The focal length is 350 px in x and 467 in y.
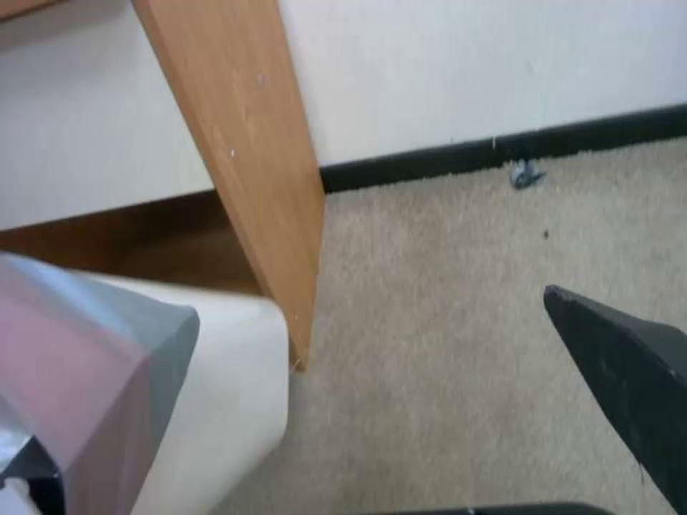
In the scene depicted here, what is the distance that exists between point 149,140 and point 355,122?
17.59 inches

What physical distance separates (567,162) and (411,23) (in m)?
0.370

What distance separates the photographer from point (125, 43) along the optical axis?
292 millimetres

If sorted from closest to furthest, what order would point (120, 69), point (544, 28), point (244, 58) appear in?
point (120, 69) < point (244, 58) < point (544, 28)

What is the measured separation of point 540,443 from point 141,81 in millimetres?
540

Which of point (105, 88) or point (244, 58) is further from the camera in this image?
point (244, 58)

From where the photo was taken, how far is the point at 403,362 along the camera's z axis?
53.4 centimetres

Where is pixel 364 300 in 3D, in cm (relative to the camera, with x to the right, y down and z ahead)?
(3.6, 5.4, 60.6)

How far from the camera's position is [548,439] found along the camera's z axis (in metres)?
0.440

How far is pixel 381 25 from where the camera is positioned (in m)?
0.607

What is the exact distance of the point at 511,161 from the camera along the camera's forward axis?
714mm

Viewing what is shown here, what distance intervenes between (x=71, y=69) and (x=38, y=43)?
24 mm

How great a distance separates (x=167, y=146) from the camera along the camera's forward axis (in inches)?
13.96

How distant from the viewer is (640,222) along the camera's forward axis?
57.4cm

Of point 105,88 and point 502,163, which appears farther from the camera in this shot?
point 502,163

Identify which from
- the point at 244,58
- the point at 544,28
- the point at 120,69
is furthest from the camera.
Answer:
the point at 544,28

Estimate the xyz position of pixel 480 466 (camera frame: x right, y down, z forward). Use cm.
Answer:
(17.4, 19.9, 44.0)

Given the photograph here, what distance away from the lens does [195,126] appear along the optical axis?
0.340 meters

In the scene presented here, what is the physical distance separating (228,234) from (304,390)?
10.47 inches

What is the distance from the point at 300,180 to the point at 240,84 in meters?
0.209

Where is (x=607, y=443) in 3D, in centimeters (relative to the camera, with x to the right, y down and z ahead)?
(32.5, 17.2, 42.4)

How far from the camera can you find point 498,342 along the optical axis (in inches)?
20.43
